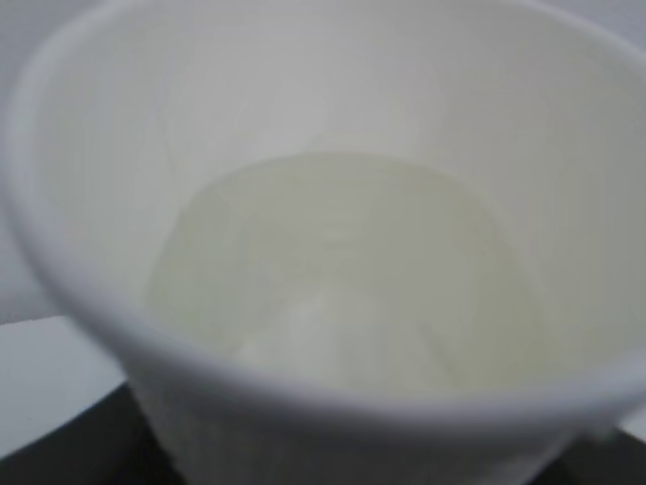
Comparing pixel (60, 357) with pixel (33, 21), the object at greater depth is pixel (60, 357).
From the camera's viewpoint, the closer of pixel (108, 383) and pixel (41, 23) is pixel (41, 23).
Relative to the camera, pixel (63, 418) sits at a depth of 0.27 m.
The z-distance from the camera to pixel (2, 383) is 0.28 m.
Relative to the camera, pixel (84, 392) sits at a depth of 0.28 m.
